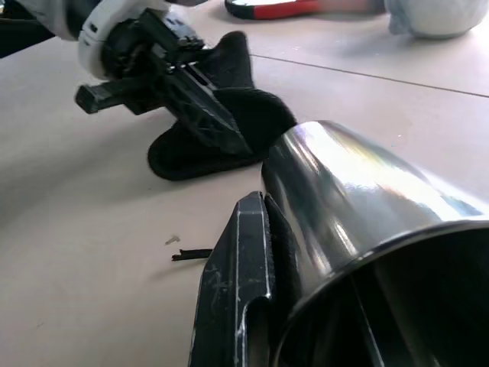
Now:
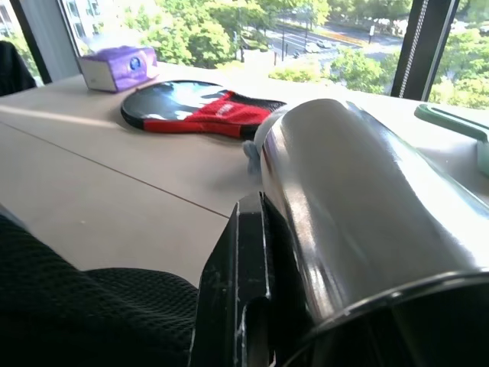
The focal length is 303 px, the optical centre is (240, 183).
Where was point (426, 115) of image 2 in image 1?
out of view
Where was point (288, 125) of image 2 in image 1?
moved
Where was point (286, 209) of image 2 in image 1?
moved
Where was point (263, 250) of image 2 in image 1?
on the gripper
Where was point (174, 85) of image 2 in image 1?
out of view
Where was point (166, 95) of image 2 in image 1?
out of view
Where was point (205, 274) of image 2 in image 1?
on the gripper
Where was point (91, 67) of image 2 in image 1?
out of view
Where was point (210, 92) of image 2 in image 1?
out of view
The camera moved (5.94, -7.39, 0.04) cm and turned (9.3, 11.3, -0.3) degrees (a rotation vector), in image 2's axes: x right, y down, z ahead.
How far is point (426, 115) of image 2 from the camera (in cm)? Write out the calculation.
Match in image 1: out of view, so can't triangulate
Depth ≈ 37.2 cm
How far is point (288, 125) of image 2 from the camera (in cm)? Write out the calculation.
Match in image 1: it moved, so can't triangulate
Depth ≈ 10.7 cm
